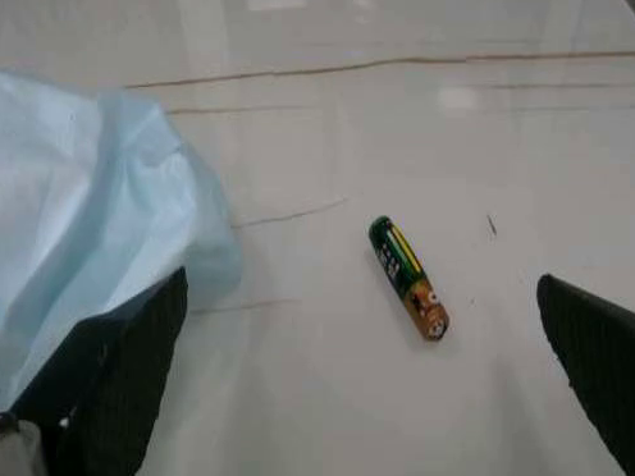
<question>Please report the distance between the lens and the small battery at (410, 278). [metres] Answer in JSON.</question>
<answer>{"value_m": 0.147}</answer>
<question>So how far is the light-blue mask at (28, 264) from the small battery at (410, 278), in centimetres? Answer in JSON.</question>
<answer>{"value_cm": 11.7}</answer>
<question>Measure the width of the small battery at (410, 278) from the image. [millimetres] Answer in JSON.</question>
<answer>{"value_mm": 12}</answer>
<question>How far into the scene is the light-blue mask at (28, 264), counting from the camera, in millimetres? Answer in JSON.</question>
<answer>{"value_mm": 114}</answer>
